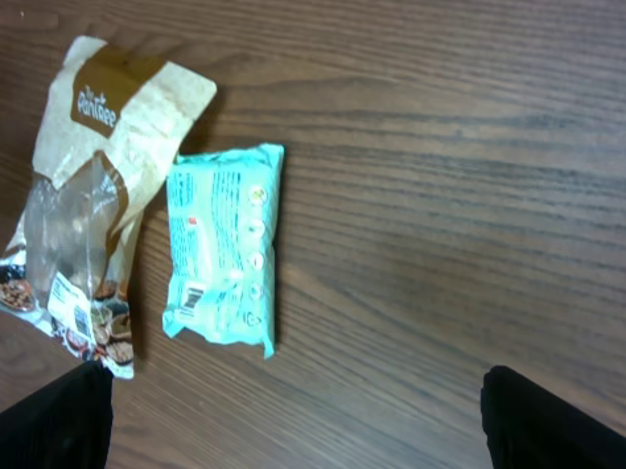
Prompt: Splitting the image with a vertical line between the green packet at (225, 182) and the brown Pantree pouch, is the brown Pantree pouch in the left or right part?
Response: Left.

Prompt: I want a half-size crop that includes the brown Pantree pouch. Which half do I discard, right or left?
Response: Right.

